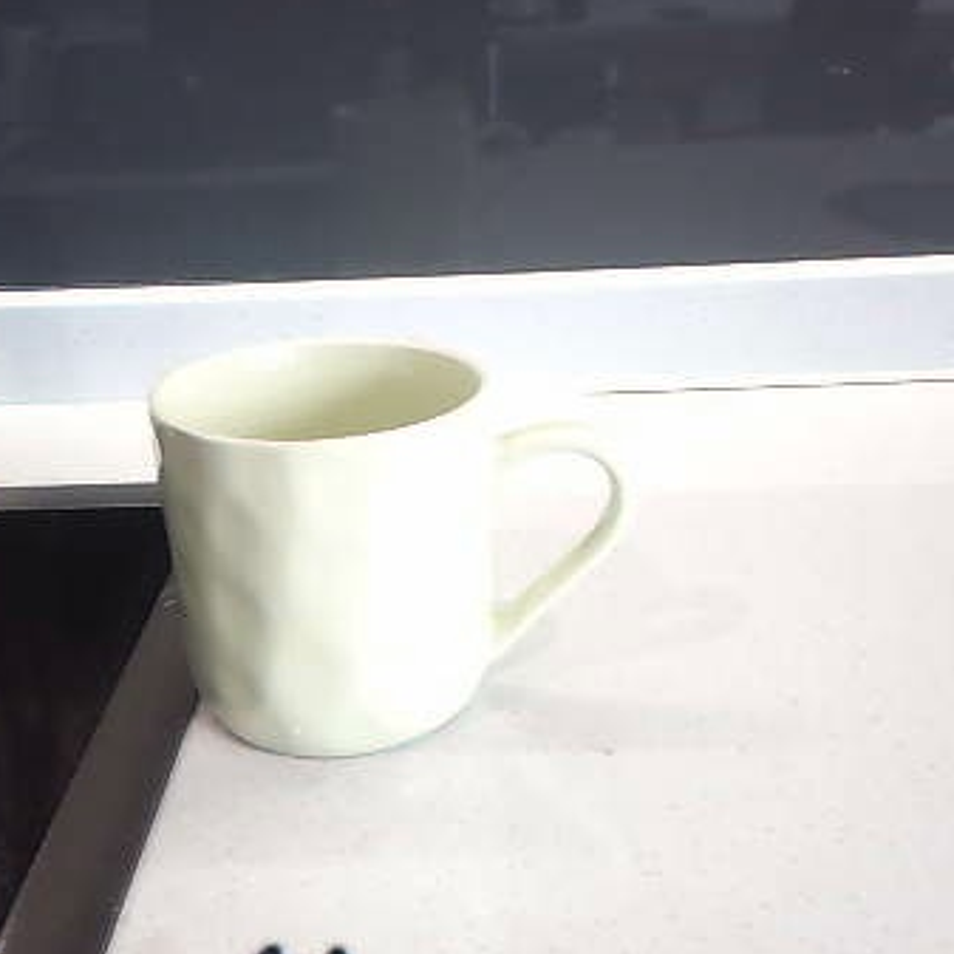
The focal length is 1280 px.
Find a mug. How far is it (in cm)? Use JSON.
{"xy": [329, 465], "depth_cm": 29.9}
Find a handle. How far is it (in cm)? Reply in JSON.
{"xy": [556, 437], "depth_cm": 34.9}
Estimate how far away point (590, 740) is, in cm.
34.3
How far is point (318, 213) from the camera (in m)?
0.604
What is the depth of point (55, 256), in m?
0.610
